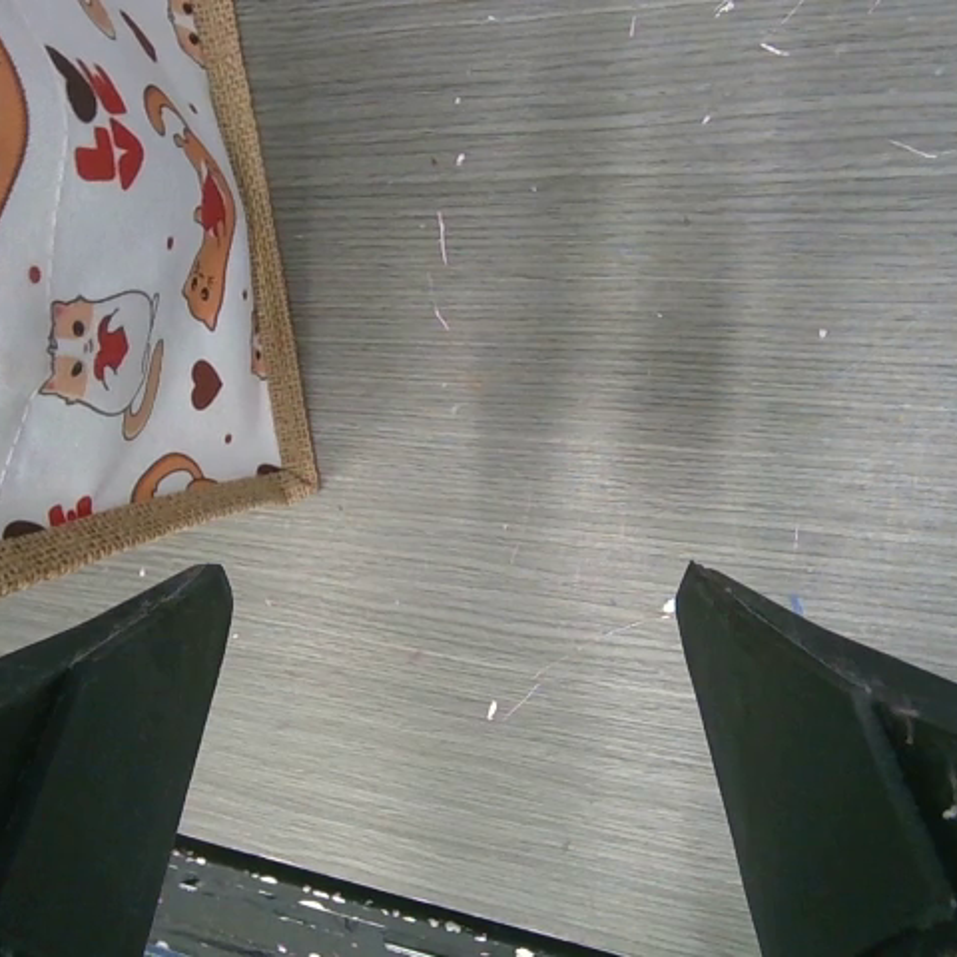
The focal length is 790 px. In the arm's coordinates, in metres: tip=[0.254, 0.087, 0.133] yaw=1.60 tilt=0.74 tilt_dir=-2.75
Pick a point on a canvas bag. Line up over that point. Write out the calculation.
Canvas bag: pixel (116, 407)
Spot straight below the gripper: (567, 473)
Gap right in the picture ≈ -0.102 m
Gap up in the picture ≈ 0.028 m
Picture right, in the arm's axes = (cos(yaw), sin(yaw)) = (cos(1.60), sin(1.60)) = (-0.029, 1.000)
Picture up, in the arm's axes = (-sin(yaw), cos(yaw)) = (-1.000, -0.029)
Move = gap right × picture right + gap up × picture up = -0.102 × (-0.029, 1.000) + 0.028 × (-1.000, -0.029) = (-0.025, -0.103) m
New position = tip + move = (0.254, 0.087) + (-0.025, -0.103) = (0.229, -0.016) m
Length of the move = √((-0.025)² + (-0.103)²) = 0.106 m
Lined up before moving (within 0.02 m)? 0.106 ≥ 0.02, so no
